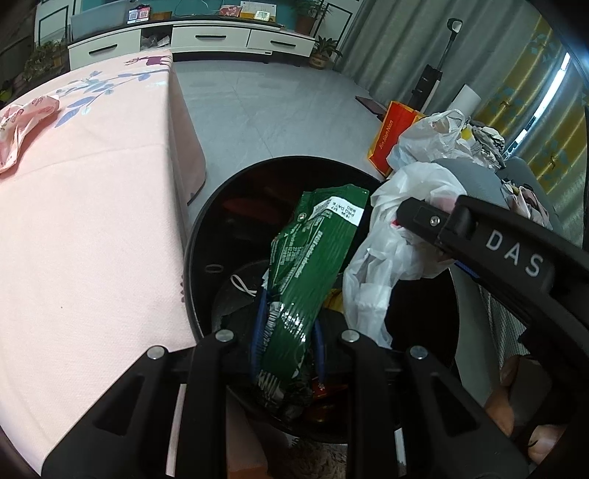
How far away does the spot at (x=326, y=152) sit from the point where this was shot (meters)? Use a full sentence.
The estimated depth of the spot at (x=326, y=152) from the camera is 0.979 meters.
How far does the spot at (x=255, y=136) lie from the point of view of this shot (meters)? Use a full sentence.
Relative to the camera, the spot at (x=255, y=136) sits at a depth of 0.900 meters.
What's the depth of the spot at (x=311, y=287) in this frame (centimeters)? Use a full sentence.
The range from the camera to the spot at (x=311, y=287) is 10.0 centimeters.
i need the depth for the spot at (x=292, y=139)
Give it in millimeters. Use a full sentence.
In camera coordinates, the spot at (x=292, y=139) has a depth of 960 millimeters.
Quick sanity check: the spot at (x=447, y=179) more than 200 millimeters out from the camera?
no
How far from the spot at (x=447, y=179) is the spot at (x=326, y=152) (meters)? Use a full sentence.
The distance separating the spot at (x=326, y=152) and the spot at (x=447, y=179) is roughly 0.946 meters.
